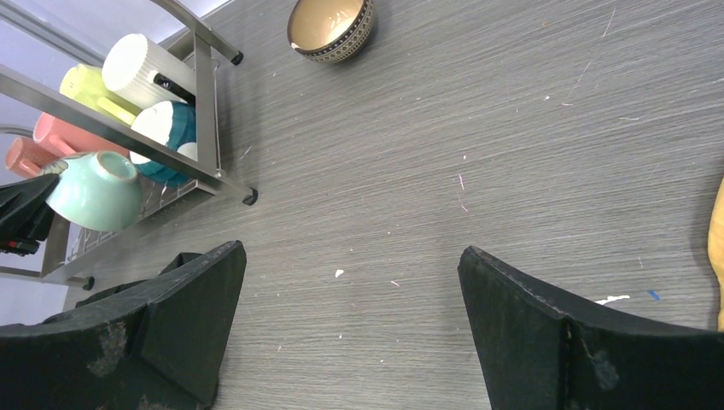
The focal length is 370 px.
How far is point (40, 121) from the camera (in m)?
0.53
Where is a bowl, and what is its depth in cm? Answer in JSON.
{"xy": [330, 23], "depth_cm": 41.7}
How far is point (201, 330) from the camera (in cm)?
11.0
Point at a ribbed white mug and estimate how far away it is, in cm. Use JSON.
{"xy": [139, 61], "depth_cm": 45.7}
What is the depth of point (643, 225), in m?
0.27
